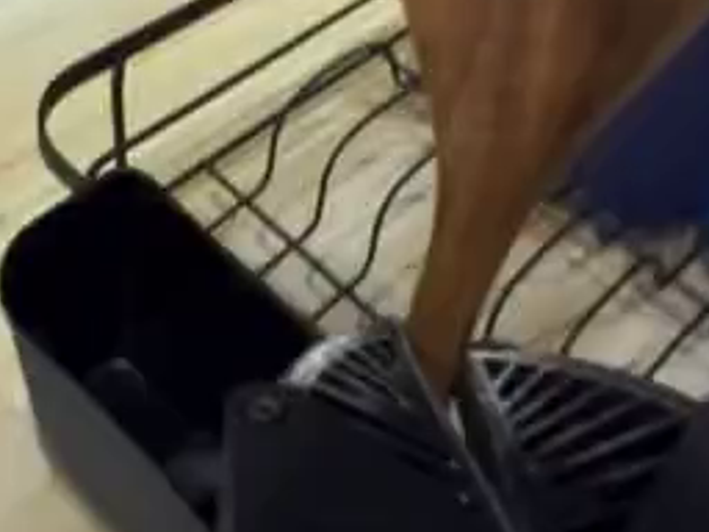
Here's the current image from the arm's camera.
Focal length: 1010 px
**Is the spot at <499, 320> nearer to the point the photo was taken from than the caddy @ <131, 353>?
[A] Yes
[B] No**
B

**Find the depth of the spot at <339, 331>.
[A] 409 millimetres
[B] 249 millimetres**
A

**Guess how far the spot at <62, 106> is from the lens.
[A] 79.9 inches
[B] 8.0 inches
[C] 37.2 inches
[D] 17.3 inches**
D

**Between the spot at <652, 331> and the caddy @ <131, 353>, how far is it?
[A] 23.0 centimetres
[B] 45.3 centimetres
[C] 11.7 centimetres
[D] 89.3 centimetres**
A

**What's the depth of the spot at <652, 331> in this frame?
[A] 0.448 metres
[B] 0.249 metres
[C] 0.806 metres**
A

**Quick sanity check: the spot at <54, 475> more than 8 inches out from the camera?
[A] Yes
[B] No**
A

